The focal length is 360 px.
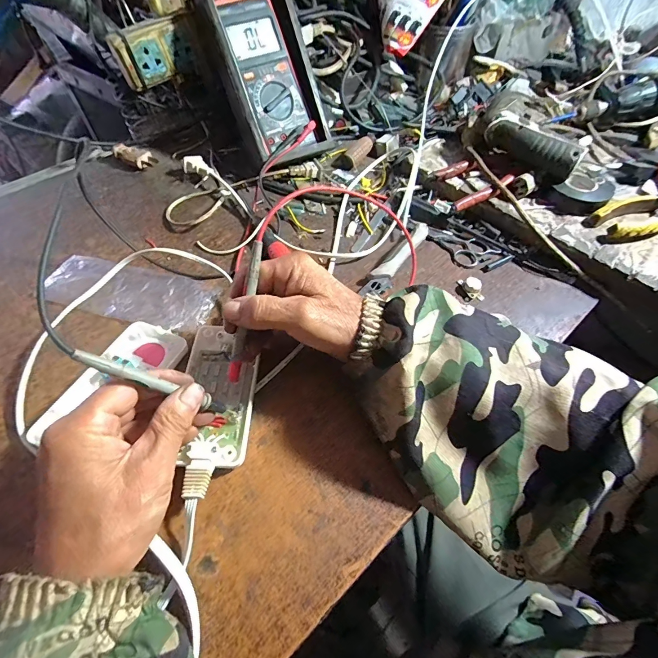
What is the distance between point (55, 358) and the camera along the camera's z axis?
32.9 centimetres

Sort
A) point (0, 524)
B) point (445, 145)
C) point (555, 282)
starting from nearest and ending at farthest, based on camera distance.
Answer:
1. point (0, 524)
2. point (555, 282)
3. point (445, 145)

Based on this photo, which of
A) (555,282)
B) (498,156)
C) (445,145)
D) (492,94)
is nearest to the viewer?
(555,282)

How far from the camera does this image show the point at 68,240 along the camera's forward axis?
0.422m

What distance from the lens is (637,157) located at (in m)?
0.481

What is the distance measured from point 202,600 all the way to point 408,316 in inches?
9.23

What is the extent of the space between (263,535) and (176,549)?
61mm

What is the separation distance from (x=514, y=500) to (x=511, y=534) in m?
0.027

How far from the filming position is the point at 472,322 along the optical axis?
0.275 m

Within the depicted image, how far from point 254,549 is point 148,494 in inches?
3.72

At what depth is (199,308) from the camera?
35.5 centimetres

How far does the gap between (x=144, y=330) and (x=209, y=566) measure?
21.0 cm

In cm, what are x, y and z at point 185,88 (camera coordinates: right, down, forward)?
(-20.4, -34.1, 50.9)

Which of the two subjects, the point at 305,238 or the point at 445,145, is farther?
the point at 445,145

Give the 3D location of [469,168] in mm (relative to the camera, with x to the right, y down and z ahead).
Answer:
(178, -204, 457)

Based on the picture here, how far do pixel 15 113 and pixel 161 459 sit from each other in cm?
186.0

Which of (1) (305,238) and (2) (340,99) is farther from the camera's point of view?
(2) (340,99)

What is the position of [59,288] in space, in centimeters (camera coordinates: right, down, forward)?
(-27.7, -4.1, 37.0)

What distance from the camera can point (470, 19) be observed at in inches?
22.18

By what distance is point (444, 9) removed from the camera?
1.802 ft

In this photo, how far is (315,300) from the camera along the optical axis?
0.845 feet

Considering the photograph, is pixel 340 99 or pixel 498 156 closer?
pixel 498 156

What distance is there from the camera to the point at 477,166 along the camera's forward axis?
445mm
